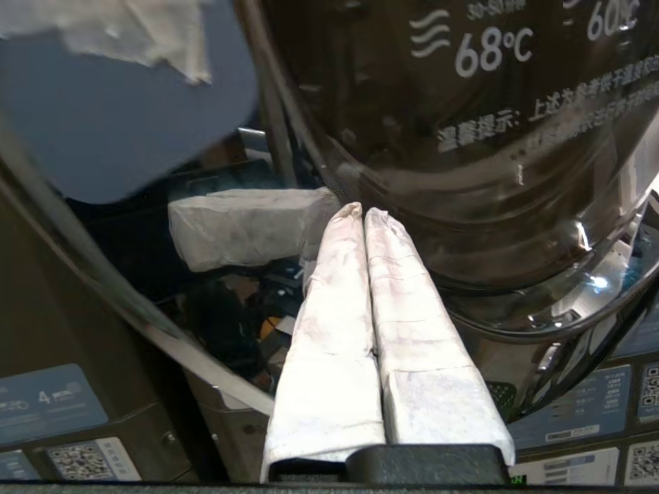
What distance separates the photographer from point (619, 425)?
1.730 ft

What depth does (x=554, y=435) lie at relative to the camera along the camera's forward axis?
52.6 centimetres

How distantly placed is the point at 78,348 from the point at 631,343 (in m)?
0.59

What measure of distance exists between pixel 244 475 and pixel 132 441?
0.15 m

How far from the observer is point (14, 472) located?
550 millimetres

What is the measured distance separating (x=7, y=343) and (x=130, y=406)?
15.0cm

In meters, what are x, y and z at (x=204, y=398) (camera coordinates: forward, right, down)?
(0.509, -0.144, 0.174)

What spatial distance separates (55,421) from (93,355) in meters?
0.11

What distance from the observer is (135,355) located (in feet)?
1.68

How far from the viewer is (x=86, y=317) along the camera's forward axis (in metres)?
0.47

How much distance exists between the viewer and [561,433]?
52.6cm

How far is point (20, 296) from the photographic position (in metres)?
0.45

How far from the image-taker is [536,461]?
54.6cm

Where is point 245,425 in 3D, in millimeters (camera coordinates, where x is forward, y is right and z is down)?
(514, -98, 206)

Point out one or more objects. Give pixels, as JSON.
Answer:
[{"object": "dryer door", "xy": [499, 171]}]
